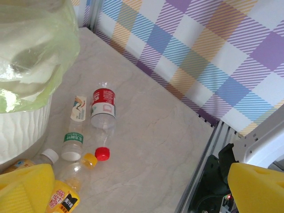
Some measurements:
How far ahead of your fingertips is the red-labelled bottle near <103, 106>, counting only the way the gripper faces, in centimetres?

32.1 cm

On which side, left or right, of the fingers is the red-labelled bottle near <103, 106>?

left

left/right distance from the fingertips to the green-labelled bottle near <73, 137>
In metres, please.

0.137 m to the left

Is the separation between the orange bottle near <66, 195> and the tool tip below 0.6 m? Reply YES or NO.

YES

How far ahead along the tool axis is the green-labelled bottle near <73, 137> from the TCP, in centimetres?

23.0 cm

